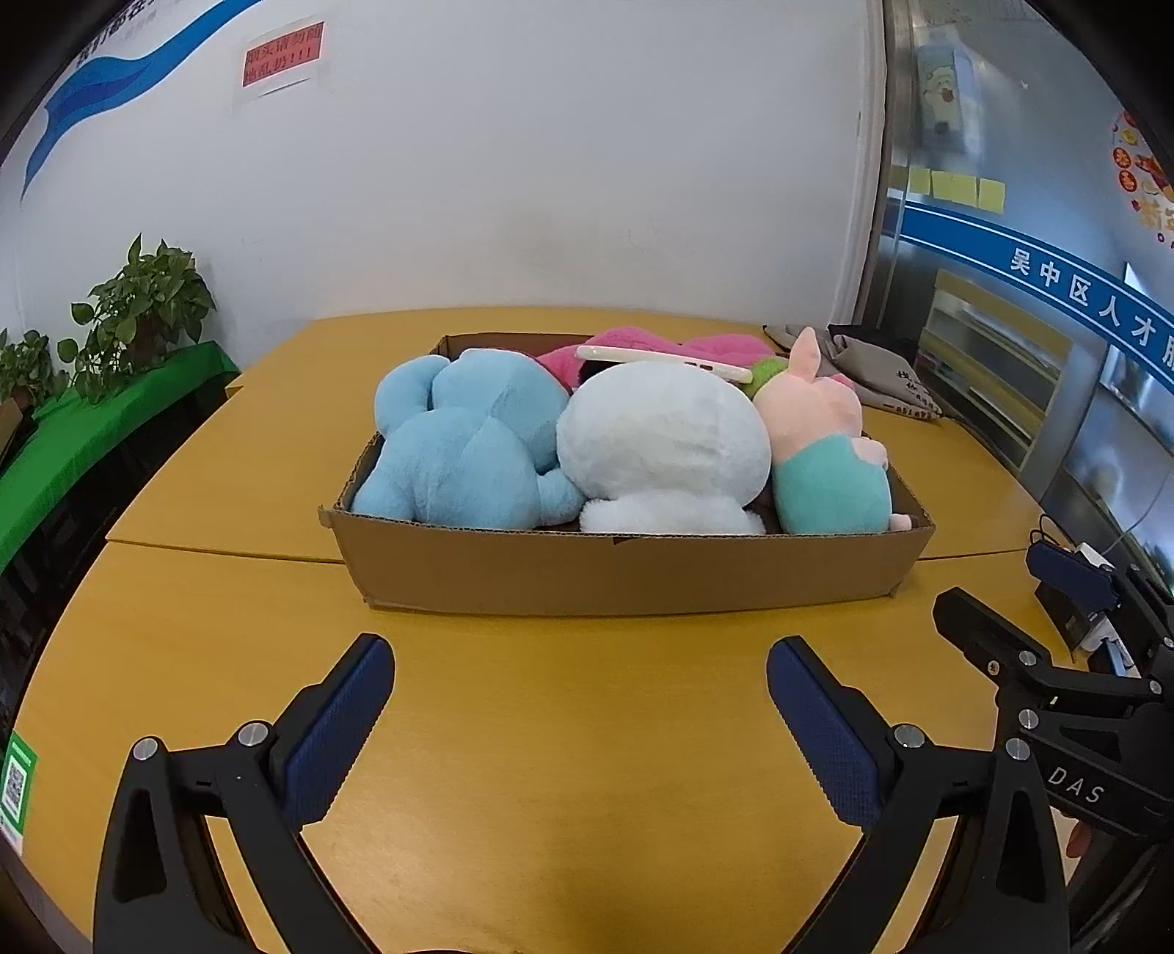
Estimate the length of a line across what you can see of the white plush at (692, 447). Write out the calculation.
True span ≈ 15.4 cm
Endpoints: (557, 447), (770, 447)
Span in the image = 770 - 557 = 213 px
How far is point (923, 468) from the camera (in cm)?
51.6
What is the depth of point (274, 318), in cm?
87.9
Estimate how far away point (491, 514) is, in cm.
29.2
